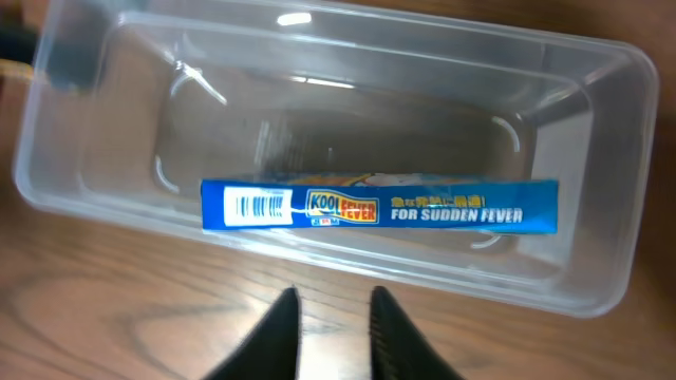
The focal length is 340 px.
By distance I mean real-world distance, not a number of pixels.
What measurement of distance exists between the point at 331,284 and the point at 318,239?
1.45 inches

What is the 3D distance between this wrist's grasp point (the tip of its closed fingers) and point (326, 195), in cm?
8.8

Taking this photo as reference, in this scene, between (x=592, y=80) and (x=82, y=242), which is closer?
(x=592, y=80)

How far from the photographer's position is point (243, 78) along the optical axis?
28.1 centimetres

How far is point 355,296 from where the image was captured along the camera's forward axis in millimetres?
266

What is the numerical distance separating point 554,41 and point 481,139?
0.10m

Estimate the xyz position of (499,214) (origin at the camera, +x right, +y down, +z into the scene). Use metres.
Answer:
(0.082, 0.013, 0.171)

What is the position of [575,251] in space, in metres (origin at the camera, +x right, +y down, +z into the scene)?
(0.136, 0.036, 0.192)

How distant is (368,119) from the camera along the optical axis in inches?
10.68

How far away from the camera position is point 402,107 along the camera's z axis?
0.883ft

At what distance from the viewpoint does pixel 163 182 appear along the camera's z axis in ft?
0.93

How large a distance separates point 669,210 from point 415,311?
201 millimetres

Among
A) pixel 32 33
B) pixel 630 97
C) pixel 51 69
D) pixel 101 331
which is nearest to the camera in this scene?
pixel 630 97

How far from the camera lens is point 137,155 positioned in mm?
286

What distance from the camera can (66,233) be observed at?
0.29 metres

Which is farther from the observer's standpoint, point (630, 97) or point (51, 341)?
point (51, 341)

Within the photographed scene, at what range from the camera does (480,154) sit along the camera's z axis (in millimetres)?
263

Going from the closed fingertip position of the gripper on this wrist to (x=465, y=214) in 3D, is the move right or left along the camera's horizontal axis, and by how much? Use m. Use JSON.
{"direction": "right", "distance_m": 0.066}

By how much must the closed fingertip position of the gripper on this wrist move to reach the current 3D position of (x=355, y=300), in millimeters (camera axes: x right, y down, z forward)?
(16, 52, 171)

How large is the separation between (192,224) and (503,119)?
0.26m

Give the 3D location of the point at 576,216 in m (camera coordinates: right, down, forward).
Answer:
(0.140, 0.016, 0.197)

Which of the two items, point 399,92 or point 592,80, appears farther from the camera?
point 399,92

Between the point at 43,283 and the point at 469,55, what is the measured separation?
0.37 m

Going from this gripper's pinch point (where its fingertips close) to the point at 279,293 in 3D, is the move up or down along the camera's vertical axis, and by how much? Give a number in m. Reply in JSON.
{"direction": "down", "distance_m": 0.049}

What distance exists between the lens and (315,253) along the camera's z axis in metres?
0.27

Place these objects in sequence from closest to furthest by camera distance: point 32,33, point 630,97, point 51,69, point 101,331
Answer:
point 630,97
point 51,69
point 32,33
point 101,331

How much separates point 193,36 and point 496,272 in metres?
0.28
